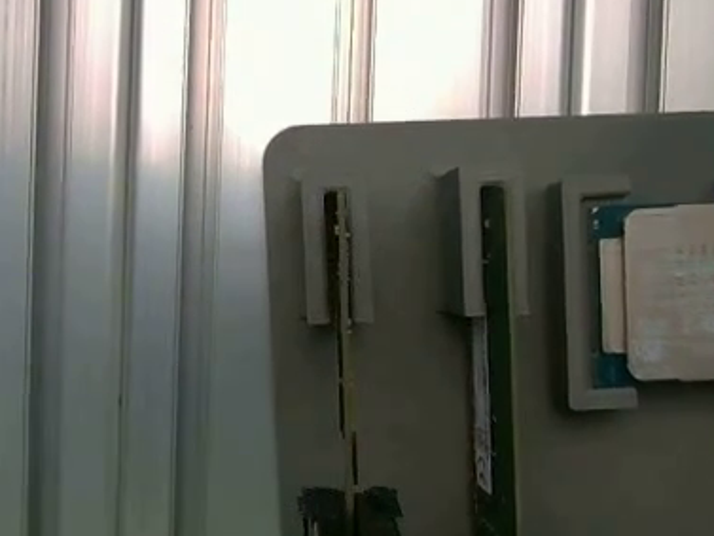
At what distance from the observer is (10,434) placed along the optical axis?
19.2 centimetres

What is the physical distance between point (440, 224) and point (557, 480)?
7.3 cm

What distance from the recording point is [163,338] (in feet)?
0.64

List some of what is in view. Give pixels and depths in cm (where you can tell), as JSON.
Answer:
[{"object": "grey holder", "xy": [694, 519], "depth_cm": 19.9}, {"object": "ram", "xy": [343, 387]}]

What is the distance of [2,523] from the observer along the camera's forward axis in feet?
0.63

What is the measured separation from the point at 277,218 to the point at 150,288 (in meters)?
0.04

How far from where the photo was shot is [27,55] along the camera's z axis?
193mm

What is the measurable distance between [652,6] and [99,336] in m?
0.17

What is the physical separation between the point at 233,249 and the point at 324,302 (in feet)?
0.12

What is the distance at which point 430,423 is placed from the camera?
191 mm

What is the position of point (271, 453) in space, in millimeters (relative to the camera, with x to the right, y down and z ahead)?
(-23, 49, 196)

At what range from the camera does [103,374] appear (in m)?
0.20

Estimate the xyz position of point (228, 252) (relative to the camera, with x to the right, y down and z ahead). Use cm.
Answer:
(-3.4, -0.4, 19.6)

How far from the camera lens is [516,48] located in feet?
0.67

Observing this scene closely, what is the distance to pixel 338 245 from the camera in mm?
172
